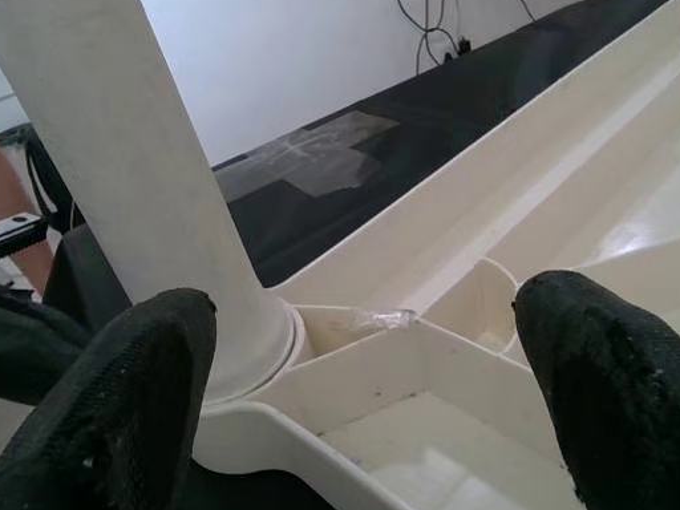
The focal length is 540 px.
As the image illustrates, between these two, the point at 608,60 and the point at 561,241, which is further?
the point at 608,60

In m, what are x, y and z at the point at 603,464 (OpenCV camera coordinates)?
(0.036, 0.028, 0.075)

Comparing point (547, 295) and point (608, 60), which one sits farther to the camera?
point (608, 60)

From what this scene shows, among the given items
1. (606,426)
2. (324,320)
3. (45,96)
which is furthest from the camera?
(324,320)

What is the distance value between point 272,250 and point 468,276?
0.136 metres

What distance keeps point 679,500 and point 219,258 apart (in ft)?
0.450

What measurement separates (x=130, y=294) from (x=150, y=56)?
0.246ft

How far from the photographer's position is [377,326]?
18.5 centimetres

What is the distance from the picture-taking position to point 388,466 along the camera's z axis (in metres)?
0.174

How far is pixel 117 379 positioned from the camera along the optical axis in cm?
6.9

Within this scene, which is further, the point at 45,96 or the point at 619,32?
the point at 619,32

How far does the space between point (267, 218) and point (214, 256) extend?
171 millimetres

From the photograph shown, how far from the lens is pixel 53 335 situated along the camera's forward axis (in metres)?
0.183

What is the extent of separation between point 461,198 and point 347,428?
133 millimetres

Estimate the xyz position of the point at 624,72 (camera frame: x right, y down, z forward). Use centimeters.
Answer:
(19.0, -12.2, 35.9)

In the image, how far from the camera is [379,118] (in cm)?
43.7

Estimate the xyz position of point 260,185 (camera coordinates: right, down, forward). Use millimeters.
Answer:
(-57, -50, 383)

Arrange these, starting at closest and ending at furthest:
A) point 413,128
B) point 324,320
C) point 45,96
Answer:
point 45,96 → point 324,320 → point 413,128

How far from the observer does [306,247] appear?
0.300 meters

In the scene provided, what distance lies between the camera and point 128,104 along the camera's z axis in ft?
0.479

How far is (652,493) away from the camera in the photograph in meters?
0.066

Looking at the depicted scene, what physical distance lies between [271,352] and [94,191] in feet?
0.249

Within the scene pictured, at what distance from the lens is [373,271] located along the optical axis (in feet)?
0.778
